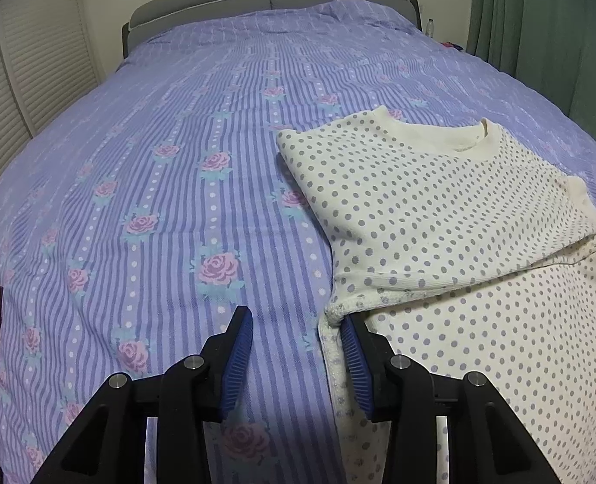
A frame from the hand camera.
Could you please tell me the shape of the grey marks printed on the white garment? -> The grey marks are small, roughly round dots.
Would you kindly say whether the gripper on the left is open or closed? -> It is open.
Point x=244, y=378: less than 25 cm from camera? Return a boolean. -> true
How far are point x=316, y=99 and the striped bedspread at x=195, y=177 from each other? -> roughly 15.1 cm
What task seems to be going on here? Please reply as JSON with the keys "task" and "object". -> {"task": "folding clothing", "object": "white garment with grey spots"}
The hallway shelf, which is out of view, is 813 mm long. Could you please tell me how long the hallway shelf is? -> 813 mm
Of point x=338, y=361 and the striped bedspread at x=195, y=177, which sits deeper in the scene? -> the striped bedspread at x=195, y=177
